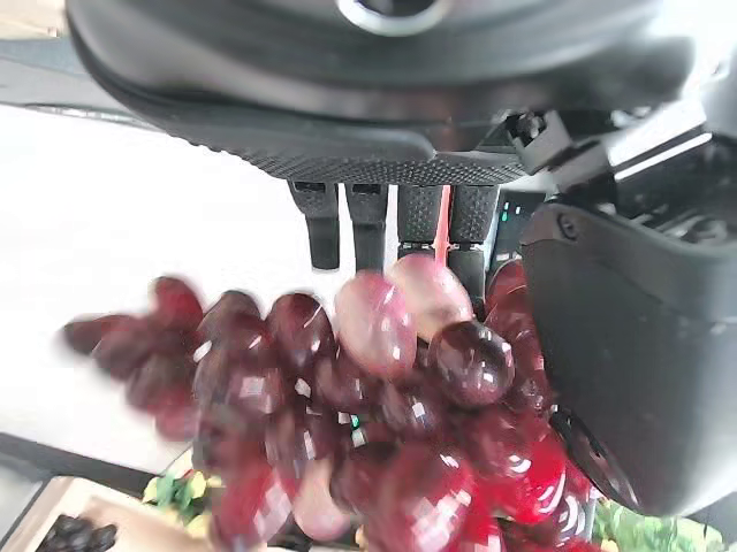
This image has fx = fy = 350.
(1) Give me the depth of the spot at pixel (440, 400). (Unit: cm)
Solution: ~9.1 cm
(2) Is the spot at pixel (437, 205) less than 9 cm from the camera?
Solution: no
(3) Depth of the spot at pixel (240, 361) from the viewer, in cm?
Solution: ~9.4 cm
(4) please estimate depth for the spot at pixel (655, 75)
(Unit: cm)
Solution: ~4.3 cm
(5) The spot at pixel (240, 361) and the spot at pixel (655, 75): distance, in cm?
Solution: ~9.9 cm
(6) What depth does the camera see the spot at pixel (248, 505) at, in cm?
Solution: ~8.8 cm
